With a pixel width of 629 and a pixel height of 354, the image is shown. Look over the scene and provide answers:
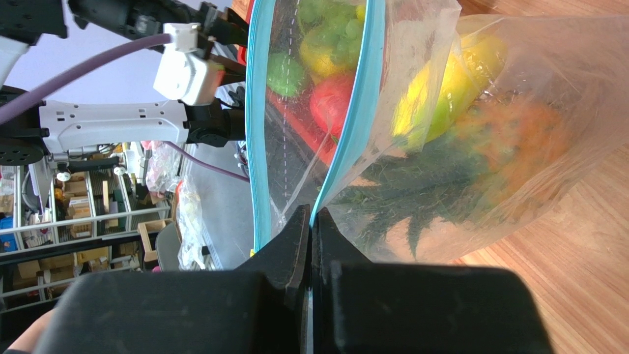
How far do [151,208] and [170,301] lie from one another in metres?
4.772

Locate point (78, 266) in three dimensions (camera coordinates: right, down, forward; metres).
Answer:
(-3.005, 1.174, 4.056)

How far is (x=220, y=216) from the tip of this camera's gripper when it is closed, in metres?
0.742

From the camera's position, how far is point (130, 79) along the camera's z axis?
78.3 cm

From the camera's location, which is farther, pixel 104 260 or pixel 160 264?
pixel 104 260

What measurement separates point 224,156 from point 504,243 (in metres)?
0.645

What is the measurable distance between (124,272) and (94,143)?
1.764 feet

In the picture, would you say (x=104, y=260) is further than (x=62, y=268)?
Yes

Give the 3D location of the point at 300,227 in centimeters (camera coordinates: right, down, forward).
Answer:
(-0.4, 1.8, 11.3)

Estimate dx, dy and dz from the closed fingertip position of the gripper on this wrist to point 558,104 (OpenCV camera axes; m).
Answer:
(0.211, -0.077, 0.117)

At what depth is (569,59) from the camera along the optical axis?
25.6cm

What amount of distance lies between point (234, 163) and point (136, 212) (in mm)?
4009

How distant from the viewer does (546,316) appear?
0.915 ft

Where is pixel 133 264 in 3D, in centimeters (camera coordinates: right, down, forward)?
(-242.7, 121.0, 430.9)

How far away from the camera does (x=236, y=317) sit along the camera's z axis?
0.106 feet

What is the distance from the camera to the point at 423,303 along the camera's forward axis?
0.032m

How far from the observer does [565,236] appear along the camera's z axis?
263 millimetres

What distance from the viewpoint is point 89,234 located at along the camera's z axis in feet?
12.999

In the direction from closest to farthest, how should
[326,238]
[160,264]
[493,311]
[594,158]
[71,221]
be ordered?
[493,311], [326,238], [594,158], [160,264], [71,221]

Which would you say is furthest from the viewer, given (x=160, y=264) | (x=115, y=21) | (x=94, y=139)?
(x=160, y=264)

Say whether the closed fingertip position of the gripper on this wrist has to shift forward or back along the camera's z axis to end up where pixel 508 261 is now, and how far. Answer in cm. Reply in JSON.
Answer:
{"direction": "forward", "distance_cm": 15.0}

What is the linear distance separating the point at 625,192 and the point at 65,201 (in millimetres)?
4843

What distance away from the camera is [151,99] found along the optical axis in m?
0.845

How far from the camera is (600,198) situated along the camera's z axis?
244mm

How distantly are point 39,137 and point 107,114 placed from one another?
0.090 m

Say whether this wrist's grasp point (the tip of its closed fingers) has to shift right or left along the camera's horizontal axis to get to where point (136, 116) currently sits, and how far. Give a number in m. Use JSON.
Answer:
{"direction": "left", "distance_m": 0.271}

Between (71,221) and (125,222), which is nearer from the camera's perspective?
(71,221)
